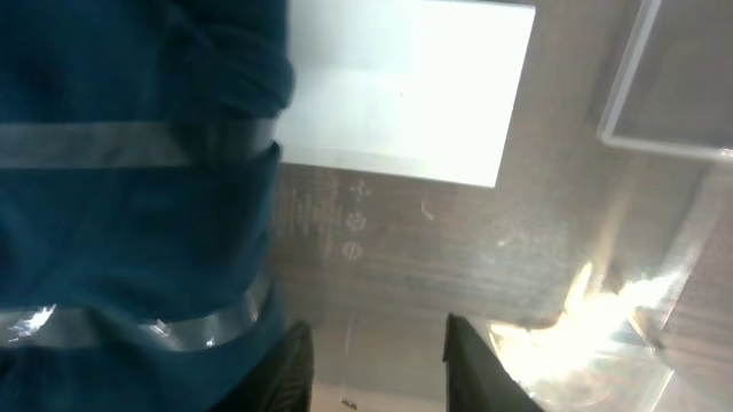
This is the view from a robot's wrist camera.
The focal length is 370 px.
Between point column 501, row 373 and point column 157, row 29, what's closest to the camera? point column 501, row 373
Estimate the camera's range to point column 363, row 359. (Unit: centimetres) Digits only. 21.3
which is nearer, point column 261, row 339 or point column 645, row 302 point column 261, row 339
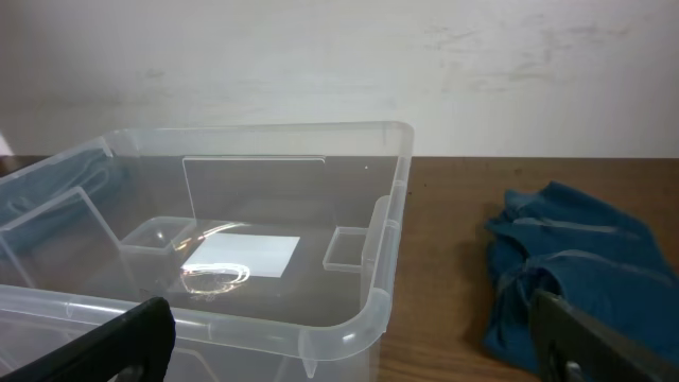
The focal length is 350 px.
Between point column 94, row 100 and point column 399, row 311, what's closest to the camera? point column 399, row 311
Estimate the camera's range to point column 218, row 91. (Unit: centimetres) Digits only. 65.8
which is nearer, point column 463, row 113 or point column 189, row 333 point column 189, row 333
